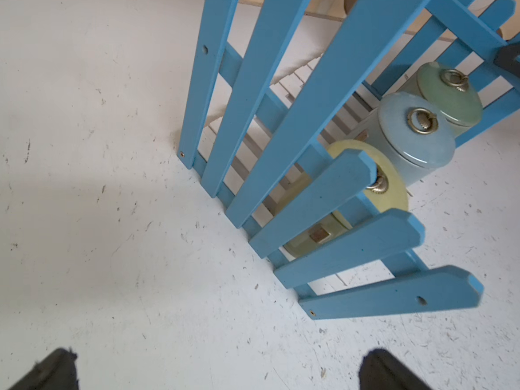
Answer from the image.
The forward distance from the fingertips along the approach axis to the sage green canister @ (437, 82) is 25.5 cm.
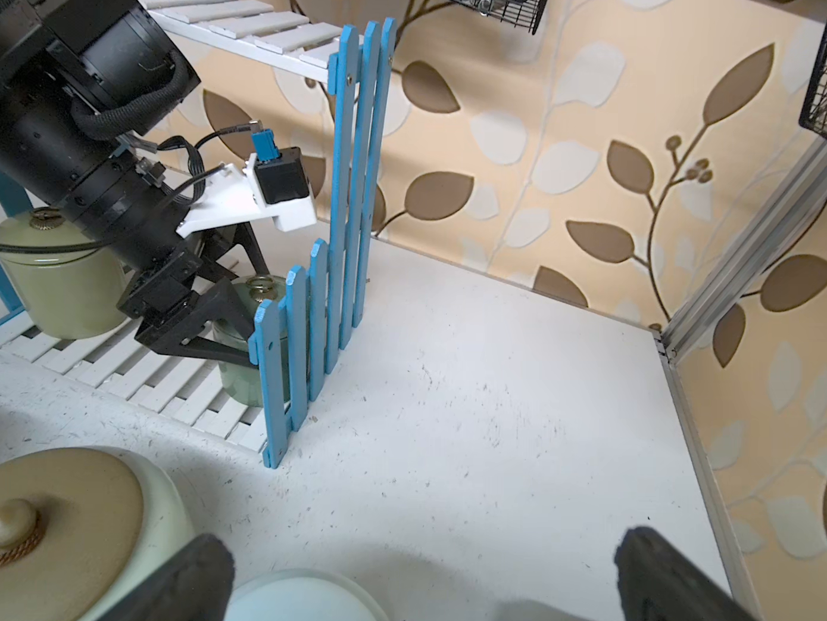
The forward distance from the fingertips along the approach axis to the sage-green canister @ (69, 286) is 25.9 cm.
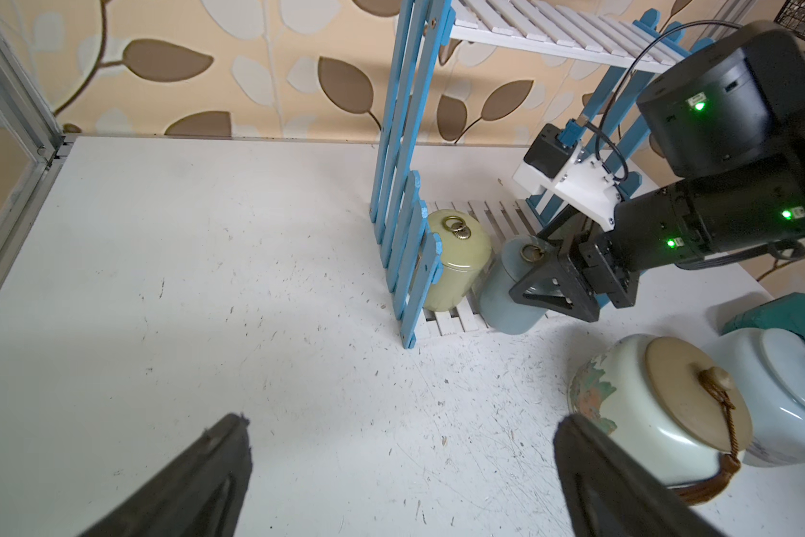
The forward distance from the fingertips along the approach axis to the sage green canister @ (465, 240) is 23.5 cm.
